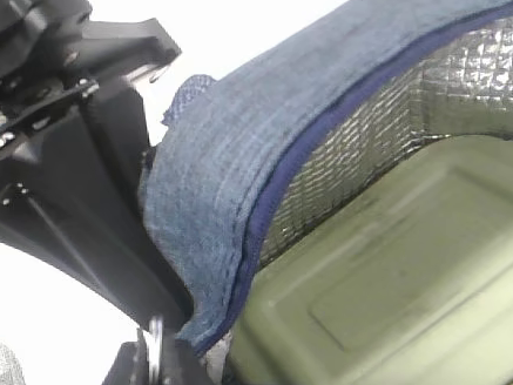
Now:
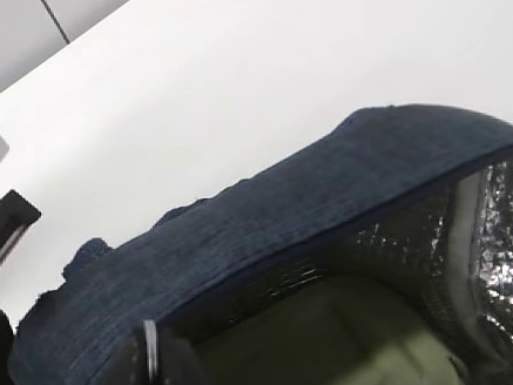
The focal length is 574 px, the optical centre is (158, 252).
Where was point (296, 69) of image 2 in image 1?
out of view
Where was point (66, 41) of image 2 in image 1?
out of view
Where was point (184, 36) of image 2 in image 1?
out of view
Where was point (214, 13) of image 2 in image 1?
out of view
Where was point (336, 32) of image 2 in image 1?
out of view
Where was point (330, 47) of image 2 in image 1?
out of view
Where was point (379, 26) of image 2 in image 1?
out of view
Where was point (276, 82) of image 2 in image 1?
out of view
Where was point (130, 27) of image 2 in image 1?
out of view
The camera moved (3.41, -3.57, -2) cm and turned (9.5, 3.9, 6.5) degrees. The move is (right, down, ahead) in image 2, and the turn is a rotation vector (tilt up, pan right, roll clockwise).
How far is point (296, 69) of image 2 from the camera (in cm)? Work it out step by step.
In image 1: out of view, so can't triangulate
Depth by eye ≈ 50.9 cm
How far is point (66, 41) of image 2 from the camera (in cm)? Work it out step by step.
In image 1: out of view, so can't triangulate
Depth by eye ≈ 71.4 cm
